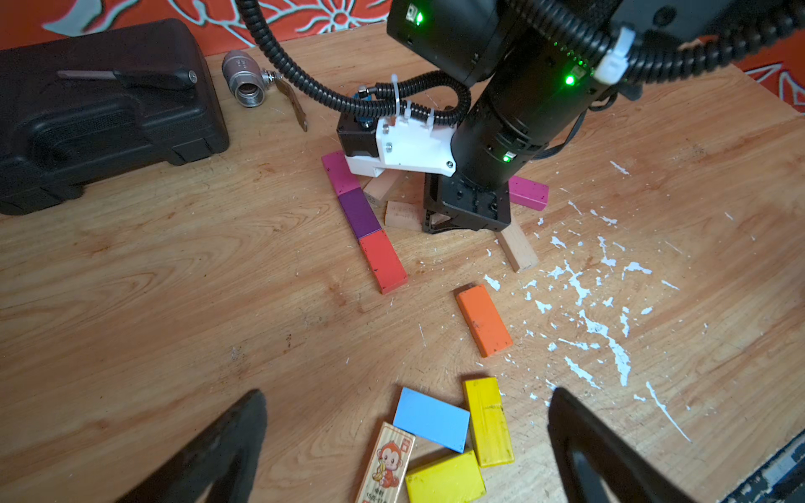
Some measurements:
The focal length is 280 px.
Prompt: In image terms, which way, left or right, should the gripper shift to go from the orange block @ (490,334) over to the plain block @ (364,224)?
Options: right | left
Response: left

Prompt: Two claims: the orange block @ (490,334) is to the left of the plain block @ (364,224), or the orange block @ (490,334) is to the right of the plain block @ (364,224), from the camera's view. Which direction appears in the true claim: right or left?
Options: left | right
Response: right

